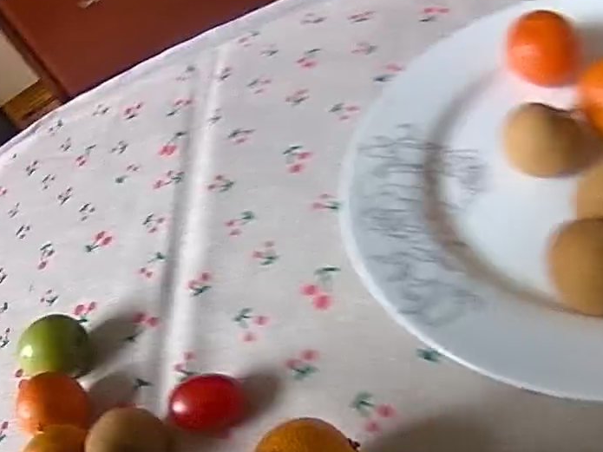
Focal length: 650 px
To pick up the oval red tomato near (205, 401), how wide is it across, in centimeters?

Approximately 2.7 cm

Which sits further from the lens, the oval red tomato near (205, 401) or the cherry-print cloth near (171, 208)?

The cherry-print cloth

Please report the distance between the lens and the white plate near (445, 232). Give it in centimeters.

Approximately 21.9 cm

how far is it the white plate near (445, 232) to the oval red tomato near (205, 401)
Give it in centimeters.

Approximately 10.0 cm

